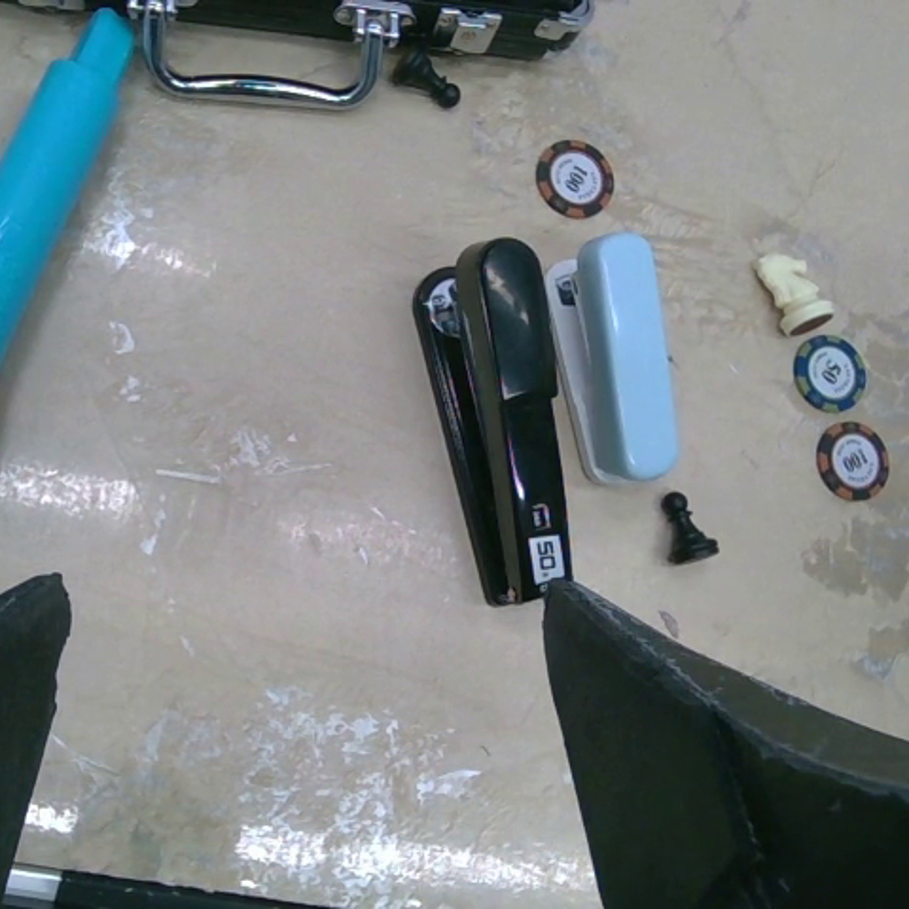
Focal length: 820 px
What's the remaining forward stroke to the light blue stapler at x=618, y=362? 17.3 cm
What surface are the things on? They are on a worn, scuffed beige surface.
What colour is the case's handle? Shiny silver
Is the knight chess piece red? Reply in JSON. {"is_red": false, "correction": "The knight is cream-coloured."}
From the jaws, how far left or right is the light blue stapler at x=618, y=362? right 11.9 cm
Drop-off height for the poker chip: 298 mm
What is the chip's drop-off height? The drop-off height for the poker chip is 298 mm.
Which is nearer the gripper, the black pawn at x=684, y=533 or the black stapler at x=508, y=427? the black stapler
